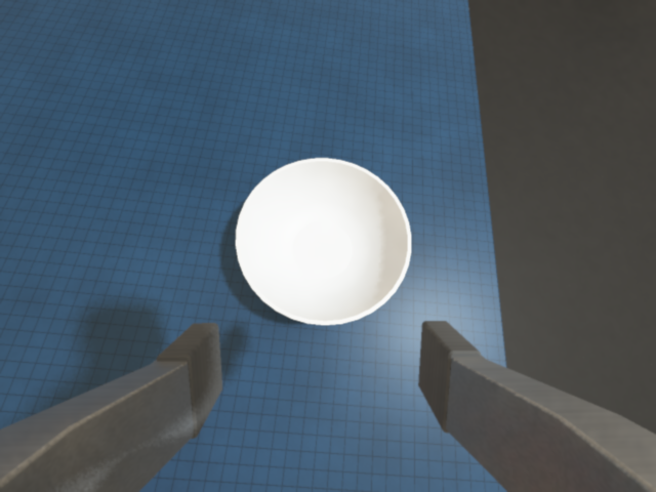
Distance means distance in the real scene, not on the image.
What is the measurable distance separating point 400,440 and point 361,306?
0.132m

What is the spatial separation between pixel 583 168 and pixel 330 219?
1.451m

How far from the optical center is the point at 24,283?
255 millimetres

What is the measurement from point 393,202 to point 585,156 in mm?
1475

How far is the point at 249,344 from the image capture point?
0.837 ft

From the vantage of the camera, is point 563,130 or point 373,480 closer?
point 373,480

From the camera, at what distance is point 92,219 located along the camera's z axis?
279mm

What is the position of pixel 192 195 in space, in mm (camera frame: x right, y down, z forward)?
(-156, -58, 296)

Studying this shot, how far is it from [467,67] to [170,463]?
23.66 inches

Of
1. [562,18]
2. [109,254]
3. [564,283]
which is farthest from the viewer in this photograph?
[562,18]

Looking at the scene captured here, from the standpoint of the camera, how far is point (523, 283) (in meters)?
0.965

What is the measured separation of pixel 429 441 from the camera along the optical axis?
0.243 metres

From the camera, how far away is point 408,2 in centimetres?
42.6

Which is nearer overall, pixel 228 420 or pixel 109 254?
pixel 228 420

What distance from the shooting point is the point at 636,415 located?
2.819 ft

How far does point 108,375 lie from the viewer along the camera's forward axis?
238 millimetres

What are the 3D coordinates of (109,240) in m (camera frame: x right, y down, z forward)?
(-0.232, -0.006, 0.274)
